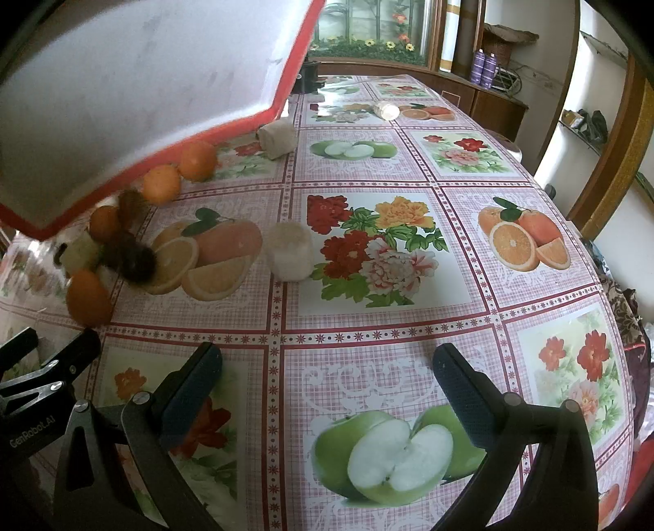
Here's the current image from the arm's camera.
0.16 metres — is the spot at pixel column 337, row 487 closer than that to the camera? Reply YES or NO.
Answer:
YES.
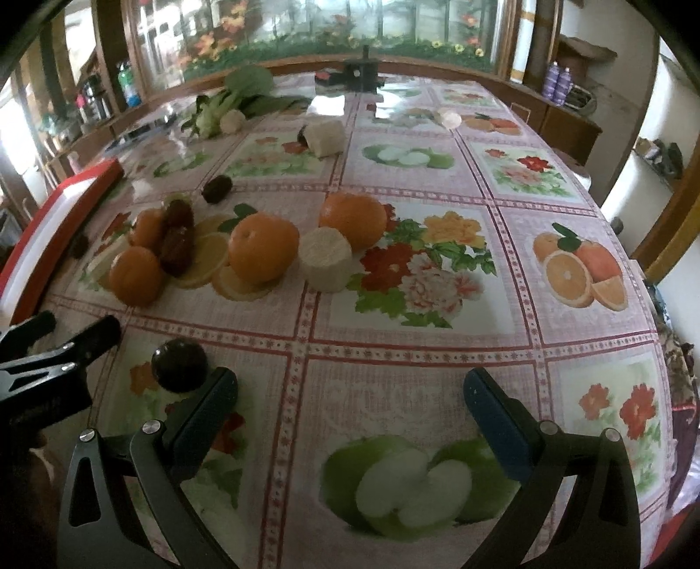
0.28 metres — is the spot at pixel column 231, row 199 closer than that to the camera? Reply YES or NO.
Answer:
YES.
